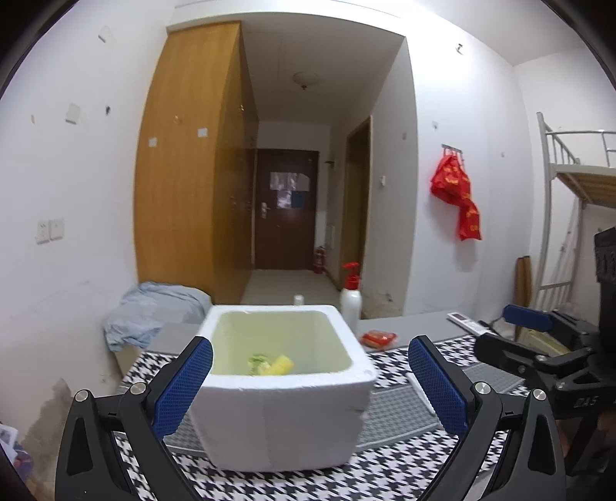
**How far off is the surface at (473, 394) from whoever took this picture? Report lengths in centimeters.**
That's 6.1 cm.

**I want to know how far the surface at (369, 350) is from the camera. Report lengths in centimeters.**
Depth: 50.5 cm.

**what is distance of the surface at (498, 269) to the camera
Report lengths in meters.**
Approximately 1.627 m.

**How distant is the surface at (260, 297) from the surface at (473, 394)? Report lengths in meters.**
Around 2.838 m.

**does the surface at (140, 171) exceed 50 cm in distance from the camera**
yes

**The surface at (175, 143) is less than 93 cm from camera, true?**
no

